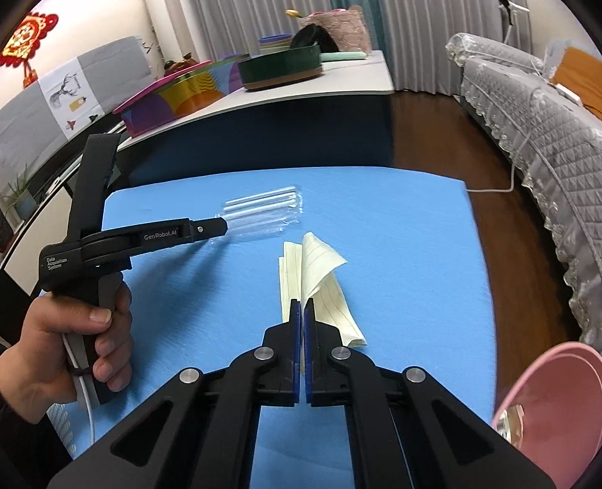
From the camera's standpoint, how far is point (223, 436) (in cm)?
4.2

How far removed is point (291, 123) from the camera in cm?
27.1

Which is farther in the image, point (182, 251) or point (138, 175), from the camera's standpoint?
point (138, 175)

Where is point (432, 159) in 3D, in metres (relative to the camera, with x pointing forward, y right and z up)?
(0.833, 0.539, 0.350)

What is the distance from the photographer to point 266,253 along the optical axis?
0.721 feet

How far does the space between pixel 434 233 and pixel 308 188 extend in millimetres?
149

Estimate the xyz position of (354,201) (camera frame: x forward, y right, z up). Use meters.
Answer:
(0.244, 0.056, 0.046)

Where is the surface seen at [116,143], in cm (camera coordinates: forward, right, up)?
(12.6, -13.6, 7.5)

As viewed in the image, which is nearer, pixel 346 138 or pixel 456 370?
pixel 456 370

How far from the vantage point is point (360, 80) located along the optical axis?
0.265 m

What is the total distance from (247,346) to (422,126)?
1341mm

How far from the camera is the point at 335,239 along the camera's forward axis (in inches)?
8.44

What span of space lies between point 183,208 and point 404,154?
0.902 meters

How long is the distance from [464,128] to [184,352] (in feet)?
4.966

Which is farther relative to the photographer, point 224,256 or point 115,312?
point 224,256

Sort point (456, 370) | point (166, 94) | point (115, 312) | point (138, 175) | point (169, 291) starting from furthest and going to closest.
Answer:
point (138, 175), point (166, 94), point (169, 291), point (115, 312), point (456, 370)

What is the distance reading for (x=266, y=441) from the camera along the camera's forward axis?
112 mm

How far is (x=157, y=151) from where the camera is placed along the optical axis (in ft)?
1.186

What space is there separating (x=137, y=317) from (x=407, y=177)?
338mm

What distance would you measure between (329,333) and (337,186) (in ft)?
0.670

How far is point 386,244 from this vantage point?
7.81 inches

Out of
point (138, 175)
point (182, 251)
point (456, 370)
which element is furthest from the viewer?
point (138, 175)

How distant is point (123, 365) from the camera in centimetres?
13.5
